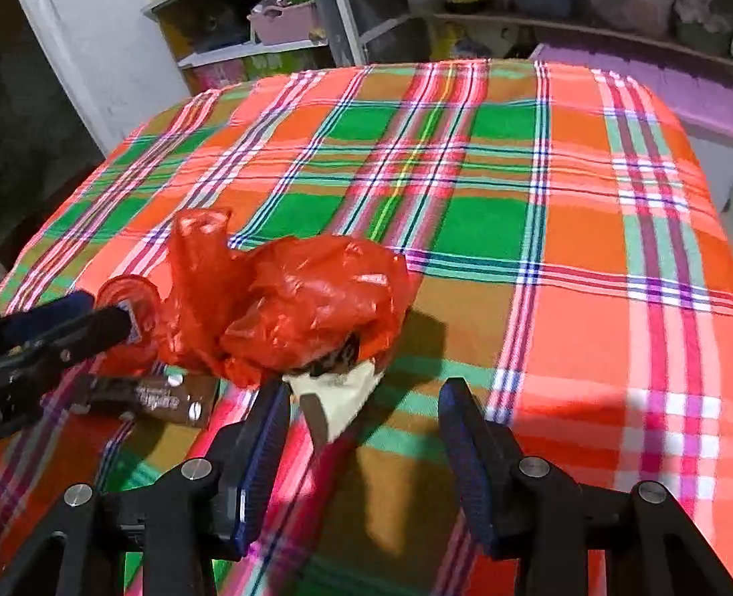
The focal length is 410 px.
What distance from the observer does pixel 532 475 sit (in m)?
0.073

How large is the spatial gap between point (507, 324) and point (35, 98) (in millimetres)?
2673

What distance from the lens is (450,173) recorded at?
23.2 centimetres

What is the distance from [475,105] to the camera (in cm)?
28.1

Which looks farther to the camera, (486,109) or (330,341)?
(486,109)

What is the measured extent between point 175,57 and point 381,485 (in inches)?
58.95

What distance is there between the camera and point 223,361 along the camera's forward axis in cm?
14.6

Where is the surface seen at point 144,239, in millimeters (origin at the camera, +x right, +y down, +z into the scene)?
(-162, -42, 267)

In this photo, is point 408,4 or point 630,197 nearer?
point 630,197

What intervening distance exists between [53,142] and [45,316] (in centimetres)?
250.8

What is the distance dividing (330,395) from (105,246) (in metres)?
0.256

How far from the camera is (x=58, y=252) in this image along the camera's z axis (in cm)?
30.9

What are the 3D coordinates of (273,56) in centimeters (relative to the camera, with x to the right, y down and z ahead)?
(-26.4, -68.3, 100.2)

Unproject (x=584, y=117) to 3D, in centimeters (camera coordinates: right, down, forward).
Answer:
(15.3, -12.5, 23.8)

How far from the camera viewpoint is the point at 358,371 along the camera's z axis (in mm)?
133

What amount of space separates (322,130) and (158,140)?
23.8 cm

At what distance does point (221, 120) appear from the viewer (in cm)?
37.6

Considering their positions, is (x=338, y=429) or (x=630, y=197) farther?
(x=630, y=197)

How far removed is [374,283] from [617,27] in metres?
1.030

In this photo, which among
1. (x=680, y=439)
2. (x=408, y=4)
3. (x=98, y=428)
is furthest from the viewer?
(x=408, y=4)

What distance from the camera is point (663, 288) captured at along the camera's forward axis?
0.148 meters

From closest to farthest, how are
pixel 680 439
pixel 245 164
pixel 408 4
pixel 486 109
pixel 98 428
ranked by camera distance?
pixel 680 439, pixel 98 428, pixel 486 109, pixel 245 164, pixel 408 4

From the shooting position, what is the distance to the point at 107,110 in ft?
3.493
